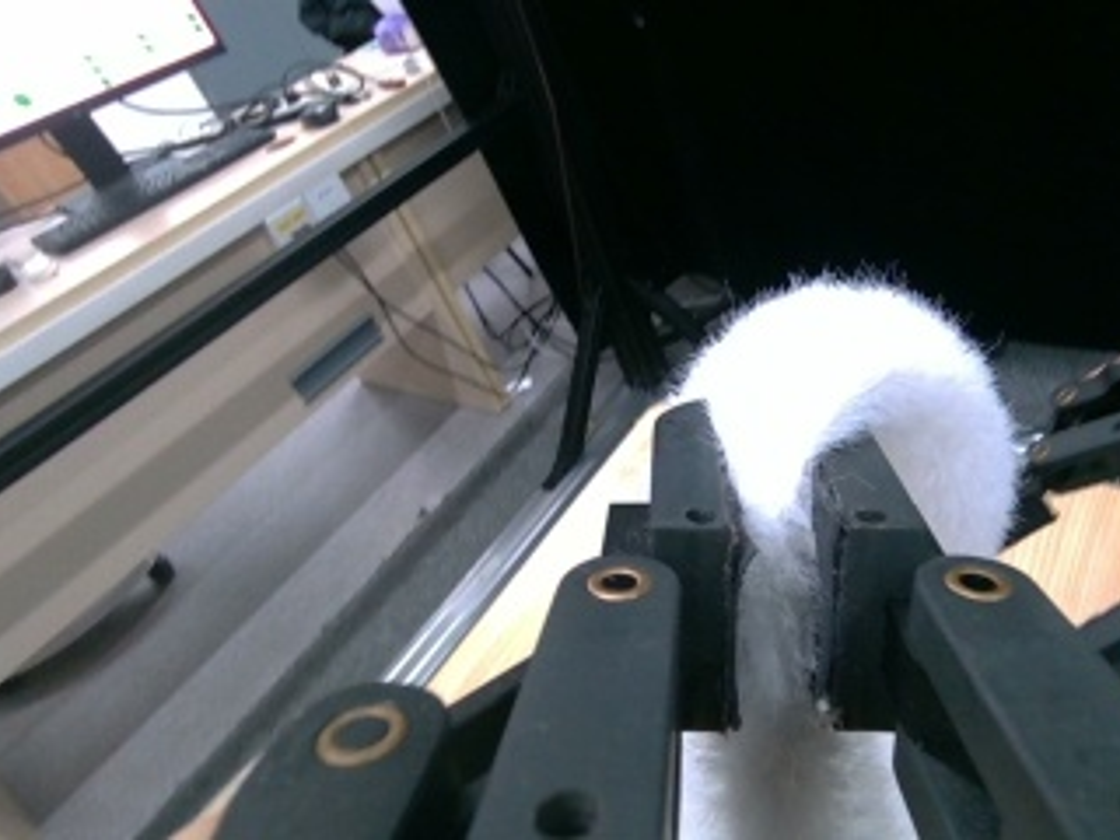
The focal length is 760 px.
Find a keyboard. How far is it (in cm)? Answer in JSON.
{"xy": [166, 176], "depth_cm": 140.0}
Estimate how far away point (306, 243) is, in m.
1.06
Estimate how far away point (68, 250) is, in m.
1.26
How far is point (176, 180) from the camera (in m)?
1.38
